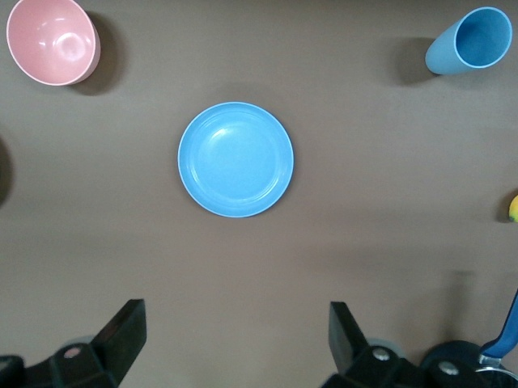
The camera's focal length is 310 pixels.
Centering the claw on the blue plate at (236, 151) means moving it 1.1 in to the left and 3.6 in up.
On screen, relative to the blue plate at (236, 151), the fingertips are lower.
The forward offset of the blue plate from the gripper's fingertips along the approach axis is 15.9 in.
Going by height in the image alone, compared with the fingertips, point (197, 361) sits lower.
